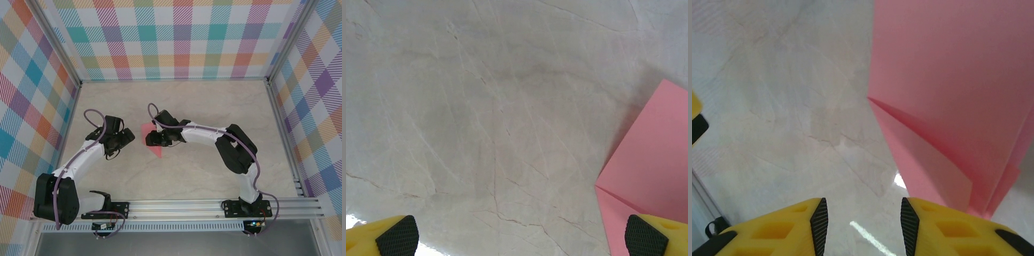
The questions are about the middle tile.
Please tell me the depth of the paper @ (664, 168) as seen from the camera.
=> Approx. 20.4 centimeters.
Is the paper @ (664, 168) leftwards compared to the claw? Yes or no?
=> No.
